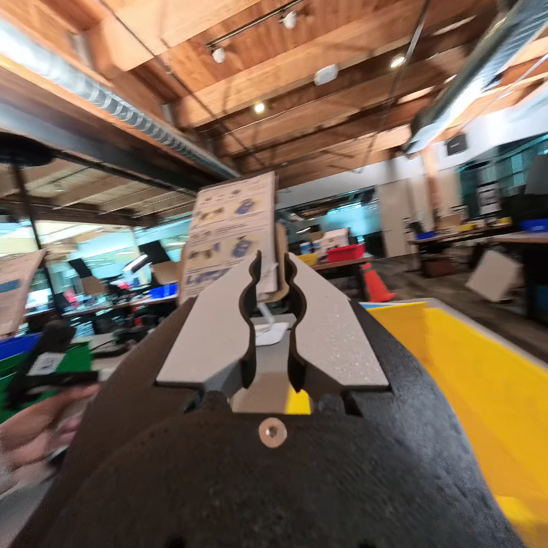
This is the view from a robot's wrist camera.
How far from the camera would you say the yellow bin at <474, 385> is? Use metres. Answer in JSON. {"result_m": 0.28}
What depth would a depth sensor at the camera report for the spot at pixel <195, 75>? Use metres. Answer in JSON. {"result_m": 3.03}
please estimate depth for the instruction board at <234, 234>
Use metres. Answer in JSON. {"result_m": 0.67}
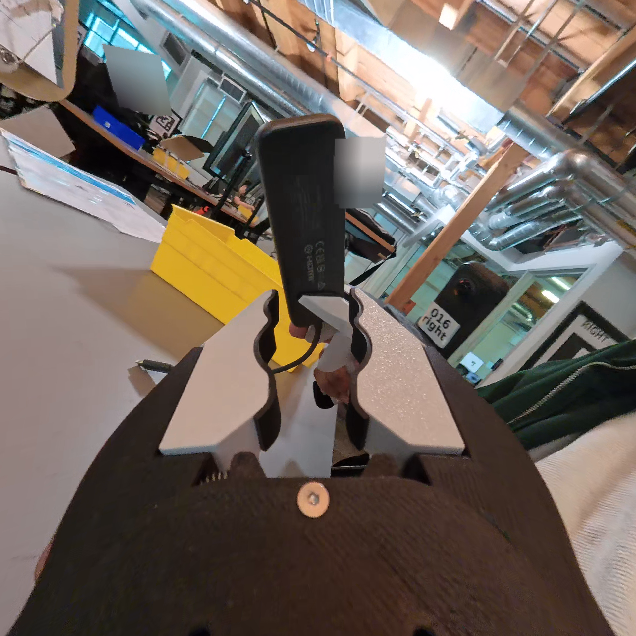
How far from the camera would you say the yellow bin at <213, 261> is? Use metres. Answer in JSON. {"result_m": 0.38}
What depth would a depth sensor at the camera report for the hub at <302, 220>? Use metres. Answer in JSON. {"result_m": 0.14}
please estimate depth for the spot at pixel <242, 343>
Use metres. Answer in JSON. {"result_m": 0.09}
